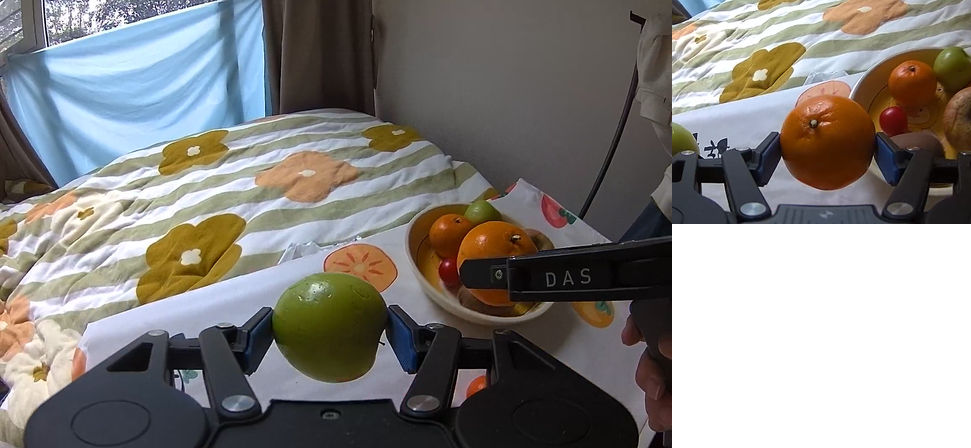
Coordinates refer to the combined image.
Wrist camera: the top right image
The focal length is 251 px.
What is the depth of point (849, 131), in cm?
11.8
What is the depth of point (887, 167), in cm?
10.4
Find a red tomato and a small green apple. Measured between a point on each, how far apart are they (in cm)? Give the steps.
Red tomato: pixel (893, 120), depth ≈ 25.8 cm
Small green apple: pixel (954, 68), depth ≈ 26.1 cm
Offset in the image plane ≈ 9.6 cm
Depth offset = 26.1 - 25.8 = 0.3 cm
Straight-line distance = √(offset in the image plane² + depth offset²) = √(9.6² + 0.3²) = 9.6 cm
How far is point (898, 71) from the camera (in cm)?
28.0
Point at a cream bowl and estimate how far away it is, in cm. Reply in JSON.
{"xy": [862, 82], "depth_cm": 30.3}
